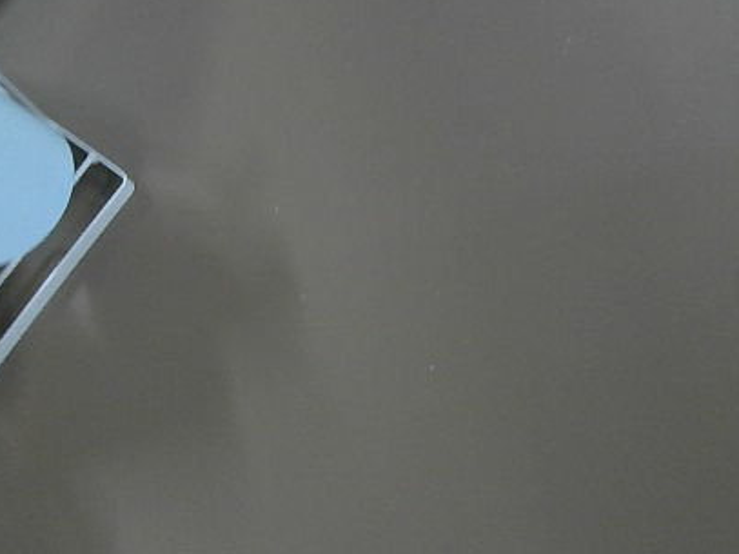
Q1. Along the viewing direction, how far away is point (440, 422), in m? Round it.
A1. 0.44 metres

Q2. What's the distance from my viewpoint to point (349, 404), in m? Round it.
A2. 0.44 metres

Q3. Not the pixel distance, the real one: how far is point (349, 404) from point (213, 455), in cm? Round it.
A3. 7 centimetres

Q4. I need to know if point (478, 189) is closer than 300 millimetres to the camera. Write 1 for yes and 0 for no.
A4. 0

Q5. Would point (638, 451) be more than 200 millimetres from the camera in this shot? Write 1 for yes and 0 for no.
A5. 1

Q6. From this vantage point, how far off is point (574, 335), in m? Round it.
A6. 0.45 metres

